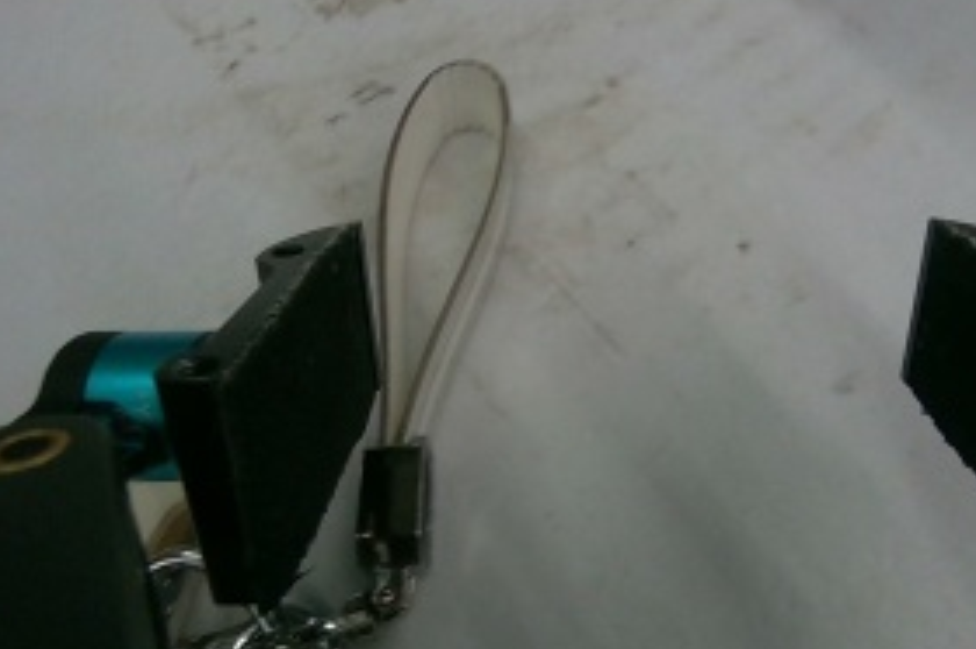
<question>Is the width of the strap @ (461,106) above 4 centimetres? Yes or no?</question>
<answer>no</answer>
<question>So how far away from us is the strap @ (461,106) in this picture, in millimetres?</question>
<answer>156</answer>
